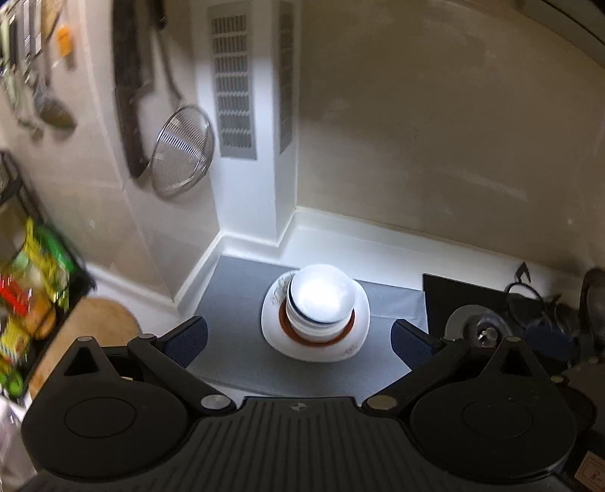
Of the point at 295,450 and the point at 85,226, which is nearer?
the point at 295,450

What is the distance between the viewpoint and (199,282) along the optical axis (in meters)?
0.60

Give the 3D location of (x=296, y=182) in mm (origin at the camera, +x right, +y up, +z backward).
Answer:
(-6, 177, -695)

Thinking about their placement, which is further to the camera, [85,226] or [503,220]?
[503,220]

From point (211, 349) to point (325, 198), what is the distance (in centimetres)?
44.6

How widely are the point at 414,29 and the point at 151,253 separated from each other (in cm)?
62.5

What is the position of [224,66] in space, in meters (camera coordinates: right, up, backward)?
(-0.125, 0.315, -0.390)

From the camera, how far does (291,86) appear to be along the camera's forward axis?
1.610 ft

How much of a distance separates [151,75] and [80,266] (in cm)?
49.9

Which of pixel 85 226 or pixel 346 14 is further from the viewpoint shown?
pixel 85 226

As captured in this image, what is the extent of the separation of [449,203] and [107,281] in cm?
84.6

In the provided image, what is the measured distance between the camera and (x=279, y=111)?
1.543ft

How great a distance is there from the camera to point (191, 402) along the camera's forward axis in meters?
0.06

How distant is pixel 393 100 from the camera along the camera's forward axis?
48.5 cm

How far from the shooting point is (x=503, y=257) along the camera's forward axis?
0.64 metres

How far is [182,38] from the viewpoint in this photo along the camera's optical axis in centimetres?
33.4

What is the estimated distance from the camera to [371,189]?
647 millimetres
